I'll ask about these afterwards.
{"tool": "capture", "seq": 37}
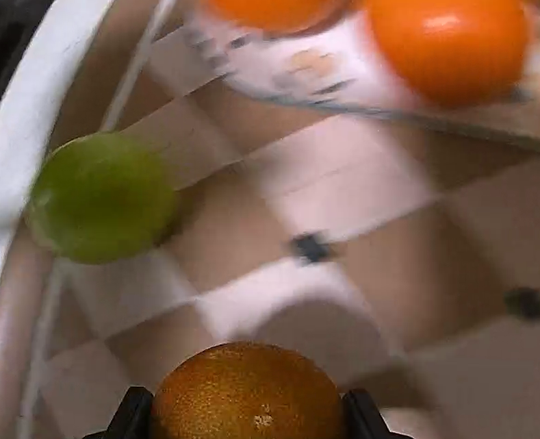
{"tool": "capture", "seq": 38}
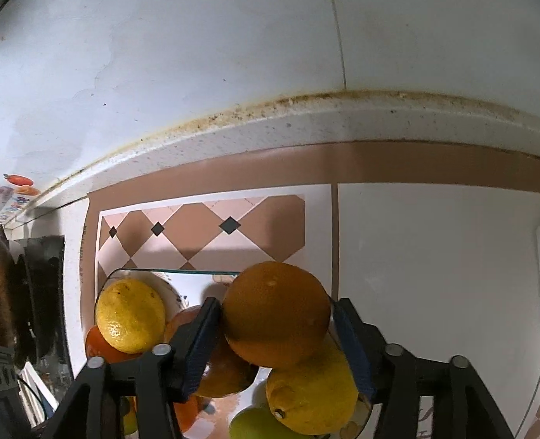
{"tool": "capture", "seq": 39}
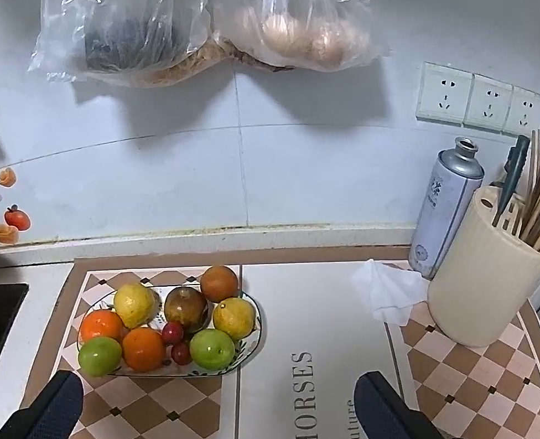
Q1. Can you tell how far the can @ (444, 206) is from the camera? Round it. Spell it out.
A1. Forty-seven centimetres

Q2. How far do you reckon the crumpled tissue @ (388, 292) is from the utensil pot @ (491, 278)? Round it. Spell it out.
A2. Eighteen centimetres

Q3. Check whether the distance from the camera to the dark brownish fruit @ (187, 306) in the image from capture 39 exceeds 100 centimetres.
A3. Nope

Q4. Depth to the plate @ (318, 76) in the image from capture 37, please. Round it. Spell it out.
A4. Sixteen centimetres

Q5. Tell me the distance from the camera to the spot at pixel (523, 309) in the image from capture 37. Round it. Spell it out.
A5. Twelve centimetres

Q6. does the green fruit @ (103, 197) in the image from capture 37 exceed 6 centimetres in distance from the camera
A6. Yep

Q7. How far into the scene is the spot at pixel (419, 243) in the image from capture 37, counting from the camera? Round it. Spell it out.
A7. Fourteen centimetres

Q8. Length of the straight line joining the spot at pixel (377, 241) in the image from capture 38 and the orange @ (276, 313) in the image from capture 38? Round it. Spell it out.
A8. Ten centimetres

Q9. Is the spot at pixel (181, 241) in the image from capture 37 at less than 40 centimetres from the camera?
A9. Yep

